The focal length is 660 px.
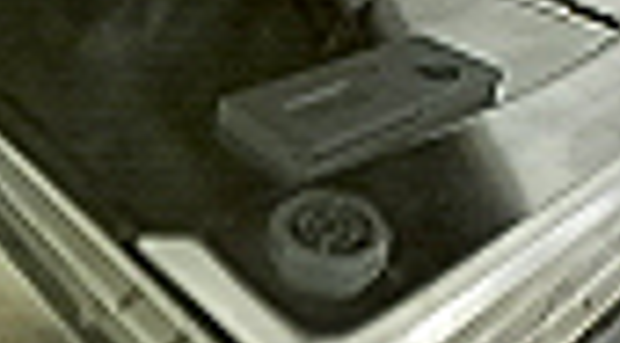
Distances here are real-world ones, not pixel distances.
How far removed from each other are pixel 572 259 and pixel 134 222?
8.48 inches

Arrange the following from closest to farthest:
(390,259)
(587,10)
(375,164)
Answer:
1. (390,259)
2. (375,164)
3. (587,10)

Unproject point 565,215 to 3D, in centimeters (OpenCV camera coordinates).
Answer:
(12.6, 2.2, 33.6)

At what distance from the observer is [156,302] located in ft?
0.887

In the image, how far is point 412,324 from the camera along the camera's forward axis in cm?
26.0

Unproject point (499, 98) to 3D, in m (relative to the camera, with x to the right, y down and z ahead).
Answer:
(0.129, -0.049, 0.468)

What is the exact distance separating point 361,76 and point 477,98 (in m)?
0.077

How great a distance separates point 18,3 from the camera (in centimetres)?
55.4

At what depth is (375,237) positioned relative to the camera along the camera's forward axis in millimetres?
277

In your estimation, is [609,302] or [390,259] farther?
[609,302]

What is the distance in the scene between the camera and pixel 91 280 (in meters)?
0.298

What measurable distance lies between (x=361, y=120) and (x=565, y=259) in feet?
0.441

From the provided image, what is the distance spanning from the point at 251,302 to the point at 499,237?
4.90 inches

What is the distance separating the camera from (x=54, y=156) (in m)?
0.332

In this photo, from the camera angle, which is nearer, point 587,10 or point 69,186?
point 69,186

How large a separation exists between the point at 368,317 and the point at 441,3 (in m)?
0.446

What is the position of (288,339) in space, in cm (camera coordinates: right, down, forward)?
(-0.8, 6.4, 24.6)

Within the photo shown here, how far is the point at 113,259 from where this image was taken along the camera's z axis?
28.7cm

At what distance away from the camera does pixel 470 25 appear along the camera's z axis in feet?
1.982

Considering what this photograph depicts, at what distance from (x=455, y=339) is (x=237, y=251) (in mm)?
98

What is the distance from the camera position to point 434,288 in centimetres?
27.7

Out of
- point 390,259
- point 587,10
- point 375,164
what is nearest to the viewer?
point 390,259
